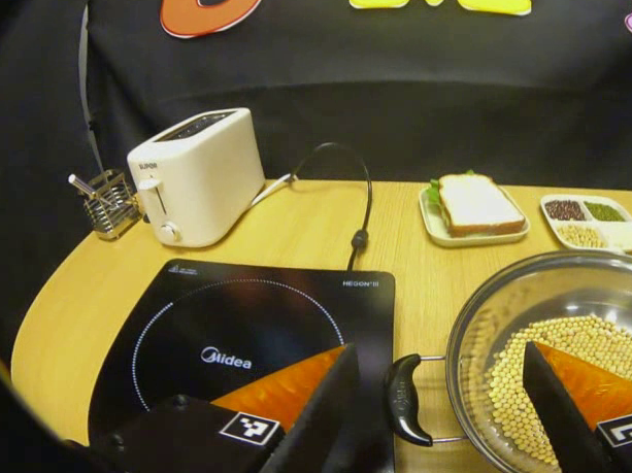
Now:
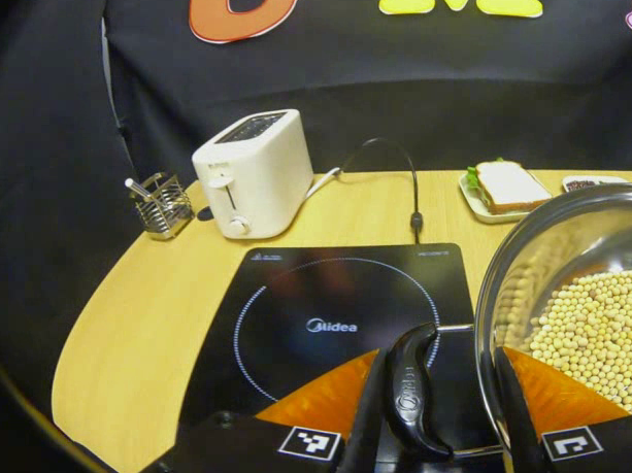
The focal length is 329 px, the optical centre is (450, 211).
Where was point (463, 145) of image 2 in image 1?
[435, 154]
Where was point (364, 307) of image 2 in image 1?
[266, 338]
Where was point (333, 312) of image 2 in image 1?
[230, 343]
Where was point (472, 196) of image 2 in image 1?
[431, 214]
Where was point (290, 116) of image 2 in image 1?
[237, 116]
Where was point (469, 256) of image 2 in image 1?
[411, 285]
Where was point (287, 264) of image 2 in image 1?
[202, 280]
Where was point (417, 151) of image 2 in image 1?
[380, 159]
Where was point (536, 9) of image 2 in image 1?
[524, 7]
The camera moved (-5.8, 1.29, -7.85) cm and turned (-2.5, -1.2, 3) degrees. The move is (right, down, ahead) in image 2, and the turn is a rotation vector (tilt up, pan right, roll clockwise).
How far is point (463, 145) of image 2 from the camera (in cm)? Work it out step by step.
In image 1: (435, 154)
Lens distortion: too large to triangulate
Depth ≈ 74.4 cm
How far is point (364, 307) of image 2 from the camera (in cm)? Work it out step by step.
In image 1: (266, 338)
Lens distortion: too large to triangulate
Depth ≈ 30.6 cm
